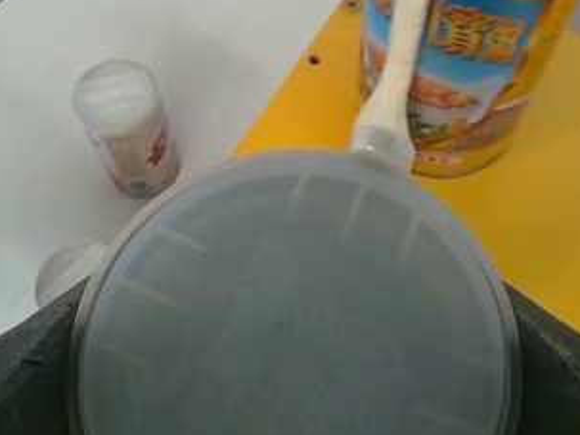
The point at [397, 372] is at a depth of 10.5 centimetres.
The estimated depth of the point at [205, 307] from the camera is 10.8 centimetres.
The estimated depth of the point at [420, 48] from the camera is 21.8 centimetres.
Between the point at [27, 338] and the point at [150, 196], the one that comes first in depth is the point at [27, 338].
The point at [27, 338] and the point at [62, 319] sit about 0.9 centimetres from each other.
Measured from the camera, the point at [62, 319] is 11.4 centimetres away.
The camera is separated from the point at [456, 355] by 10.6 centimetres.
